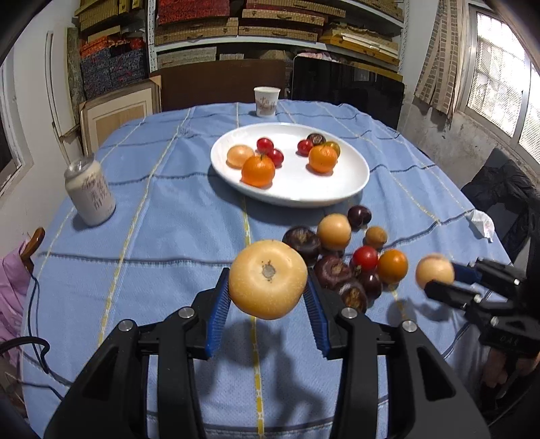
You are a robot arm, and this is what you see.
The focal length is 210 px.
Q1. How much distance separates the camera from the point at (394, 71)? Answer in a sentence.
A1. The photo places the point at (394, 71) at a depth of 117.1 cm.

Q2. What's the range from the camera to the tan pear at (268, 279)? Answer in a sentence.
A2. In camera coordinates, the tan pear at (268, 279) has a depth of 9.9 cm.

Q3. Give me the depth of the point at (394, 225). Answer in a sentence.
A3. The point at (394, 225) has a depth from the camera of 26.4 cm.

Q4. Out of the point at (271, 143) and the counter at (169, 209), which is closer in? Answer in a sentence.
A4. From the camera's viewpoint, the closer of the point at (271, 143) and the counter at (169, 209) is the counter at (169, 209).

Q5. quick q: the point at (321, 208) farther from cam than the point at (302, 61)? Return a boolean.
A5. False

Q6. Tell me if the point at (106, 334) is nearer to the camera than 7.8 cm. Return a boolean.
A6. False

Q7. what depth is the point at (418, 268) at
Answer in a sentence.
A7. The distance between the lens and the point at (418, 268) is 13.8 cm.

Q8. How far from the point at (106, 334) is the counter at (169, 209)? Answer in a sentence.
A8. A straight line from the counter at (169, 209) to the point at (106, 334) would be 18.0 cm long.

